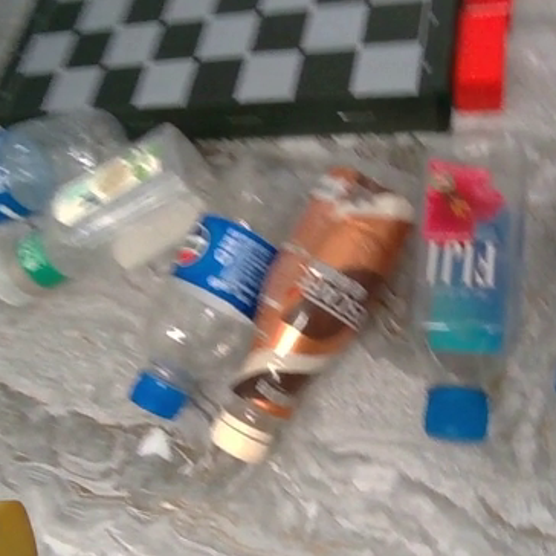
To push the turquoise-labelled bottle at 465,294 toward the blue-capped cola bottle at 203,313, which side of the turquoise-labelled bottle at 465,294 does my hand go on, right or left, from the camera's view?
right
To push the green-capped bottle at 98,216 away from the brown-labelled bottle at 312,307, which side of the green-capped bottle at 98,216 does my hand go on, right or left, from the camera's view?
right
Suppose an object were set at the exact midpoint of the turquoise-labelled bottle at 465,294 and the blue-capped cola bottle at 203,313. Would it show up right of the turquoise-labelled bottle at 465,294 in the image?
no
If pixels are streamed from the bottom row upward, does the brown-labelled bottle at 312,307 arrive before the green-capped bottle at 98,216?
yes
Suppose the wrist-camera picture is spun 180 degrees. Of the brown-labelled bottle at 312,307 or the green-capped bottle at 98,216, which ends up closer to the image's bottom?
the green-capped bottle
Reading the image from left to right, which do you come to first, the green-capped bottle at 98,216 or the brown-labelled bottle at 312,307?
the green-capped bottle
